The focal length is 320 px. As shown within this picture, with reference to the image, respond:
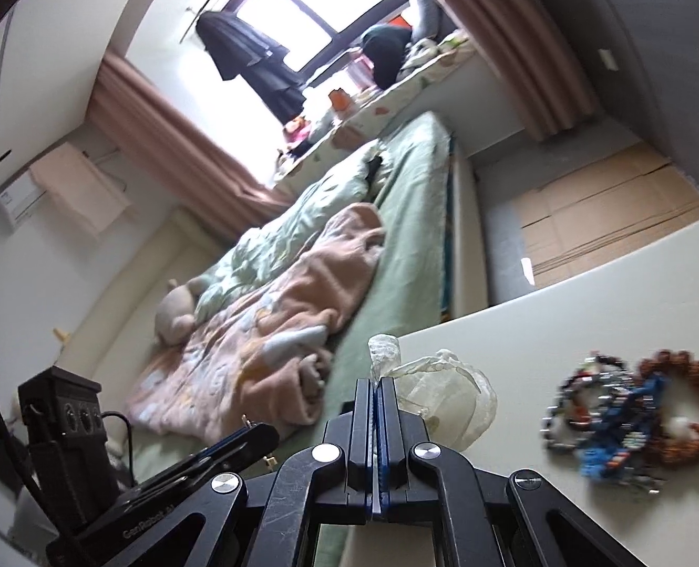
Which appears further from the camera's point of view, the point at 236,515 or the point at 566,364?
the point at 566,364

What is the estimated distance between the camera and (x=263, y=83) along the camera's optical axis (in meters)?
1.833

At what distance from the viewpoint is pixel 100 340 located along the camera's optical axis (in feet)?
5.320

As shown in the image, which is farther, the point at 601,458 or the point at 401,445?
the point at 601,458

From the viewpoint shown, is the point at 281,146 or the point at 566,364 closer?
the point at 566,364

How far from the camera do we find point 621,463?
0.125 meters

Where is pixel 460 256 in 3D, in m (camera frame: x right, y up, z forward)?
(0.281, 0.071, 0.788)

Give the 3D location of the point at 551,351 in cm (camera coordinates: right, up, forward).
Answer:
(18.5, -6.0, 25.1)

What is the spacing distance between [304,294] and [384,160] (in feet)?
2.138

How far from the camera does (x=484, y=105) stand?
138.1 centimetres

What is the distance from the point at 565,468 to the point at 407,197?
70.0 cm

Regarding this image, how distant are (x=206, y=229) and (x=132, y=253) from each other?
2.092 ft

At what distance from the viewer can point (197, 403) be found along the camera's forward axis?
0.631m

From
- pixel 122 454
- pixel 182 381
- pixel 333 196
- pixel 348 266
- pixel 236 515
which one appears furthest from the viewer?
pixel 122 454

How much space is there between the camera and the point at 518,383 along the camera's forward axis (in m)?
0.257

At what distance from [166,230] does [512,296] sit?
8.021ft

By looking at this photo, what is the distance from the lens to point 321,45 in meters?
2.160

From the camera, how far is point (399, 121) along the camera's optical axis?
1579 millimetres

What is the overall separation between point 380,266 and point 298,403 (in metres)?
0.309

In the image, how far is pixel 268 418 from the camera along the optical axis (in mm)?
430

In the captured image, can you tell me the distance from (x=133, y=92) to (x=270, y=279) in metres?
1.893

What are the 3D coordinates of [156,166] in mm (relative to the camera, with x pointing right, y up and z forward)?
(-1458, 901, 2011)

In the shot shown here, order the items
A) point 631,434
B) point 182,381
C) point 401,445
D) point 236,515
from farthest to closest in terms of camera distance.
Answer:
point 182,381 → point 631,434 → point 401,445 → point 236,515
